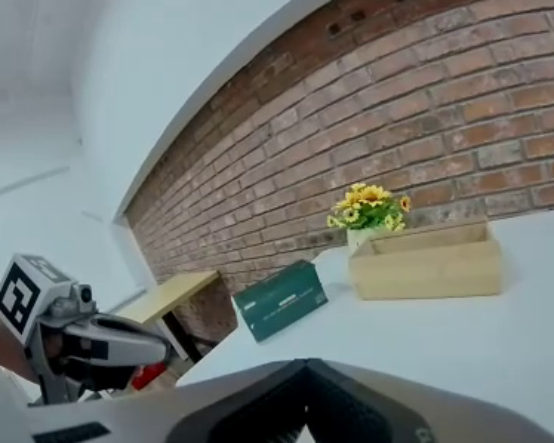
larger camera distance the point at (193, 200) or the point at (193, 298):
the point at (193, 298)
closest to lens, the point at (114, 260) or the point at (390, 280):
the point at (390, 280)
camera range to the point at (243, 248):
1.06m
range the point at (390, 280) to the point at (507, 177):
0.43m
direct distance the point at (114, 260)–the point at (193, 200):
1.48m
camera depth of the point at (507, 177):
0.38m
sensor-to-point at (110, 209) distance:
1.89m
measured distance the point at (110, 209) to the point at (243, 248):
1.63m
